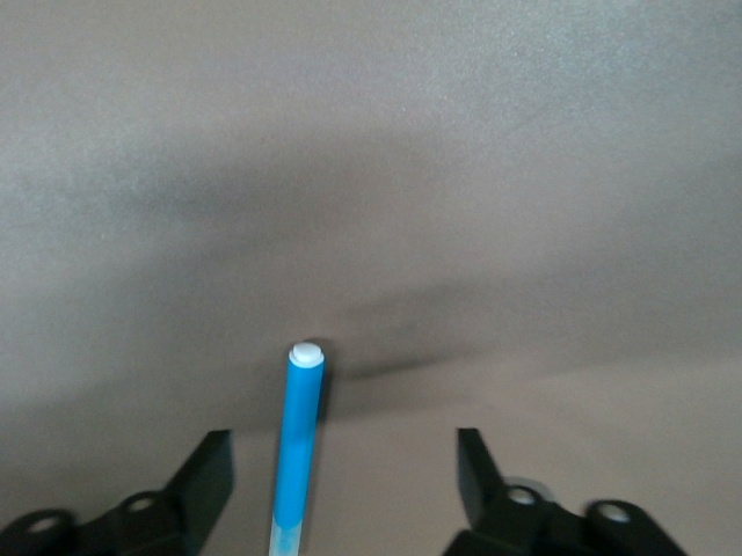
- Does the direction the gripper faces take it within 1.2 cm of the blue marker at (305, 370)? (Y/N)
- N
